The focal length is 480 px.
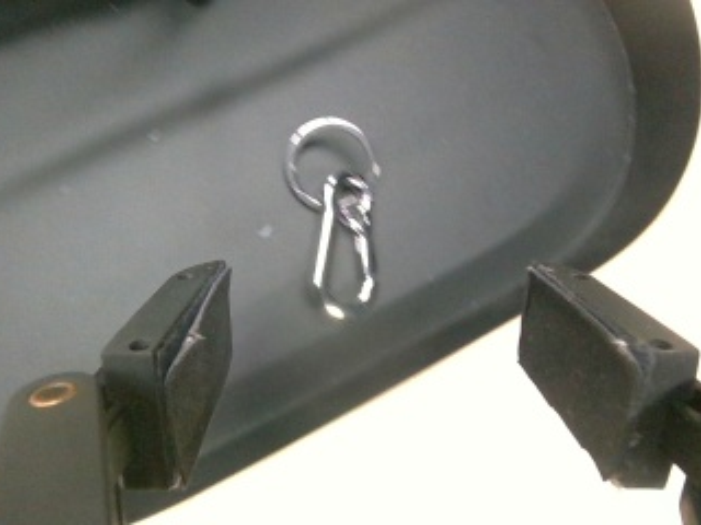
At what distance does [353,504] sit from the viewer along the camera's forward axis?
15.9 cm

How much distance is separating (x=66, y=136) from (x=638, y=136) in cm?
20.9

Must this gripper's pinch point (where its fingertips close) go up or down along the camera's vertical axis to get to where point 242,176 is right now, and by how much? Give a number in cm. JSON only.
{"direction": "up", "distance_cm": 3.7}

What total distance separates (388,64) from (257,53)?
4.7 centimetres

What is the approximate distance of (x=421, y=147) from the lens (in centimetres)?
17.5

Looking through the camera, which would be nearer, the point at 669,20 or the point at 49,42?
the point at 49,42

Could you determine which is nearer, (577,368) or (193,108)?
(577,368)

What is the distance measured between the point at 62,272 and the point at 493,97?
164mm

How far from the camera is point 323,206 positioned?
165mm

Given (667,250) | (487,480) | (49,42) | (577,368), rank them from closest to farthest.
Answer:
(577,368) < (49,42) < (487,480) < (667,250)

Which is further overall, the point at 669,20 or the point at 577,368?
the point at 669,20

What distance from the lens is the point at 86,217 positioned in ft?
0.49

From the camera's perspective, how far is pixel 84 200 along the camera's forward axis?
14.9cm

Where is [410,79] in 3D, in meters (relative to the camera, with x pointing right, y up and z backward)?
(0.022, 0.067, -0.175)

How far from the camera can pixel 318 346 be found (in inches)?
6.37

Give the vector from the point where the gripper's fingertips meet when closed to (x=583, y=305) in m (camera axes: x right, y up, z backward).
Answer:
(0.035, 0.000, 0.031)

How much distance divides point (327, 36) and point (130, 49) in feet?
0.22

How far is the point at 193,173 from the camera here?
0.515ft

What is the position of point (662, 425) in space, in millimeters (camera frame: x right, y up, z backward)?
(46, -24, -71)

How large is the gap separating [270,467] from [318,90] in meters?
0.13

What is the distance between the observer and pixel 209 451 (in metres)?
0.15

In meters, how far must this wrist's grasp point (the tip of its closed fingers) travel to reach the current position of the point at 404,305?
0.06

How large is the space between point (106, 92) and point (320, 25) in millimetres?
77

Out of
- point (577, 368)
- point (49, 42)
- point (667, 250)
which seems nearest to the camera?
point (577, 368)

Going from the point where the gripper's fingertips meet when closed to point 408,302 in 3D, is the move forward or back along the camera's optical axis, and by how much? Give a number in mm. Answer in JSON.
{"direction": "forward", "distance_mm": 56}

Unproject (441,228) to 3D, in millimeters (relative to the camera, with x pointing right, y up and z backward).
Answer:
(33, 12, -174)

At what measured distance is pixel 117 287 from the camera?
0.491 feet
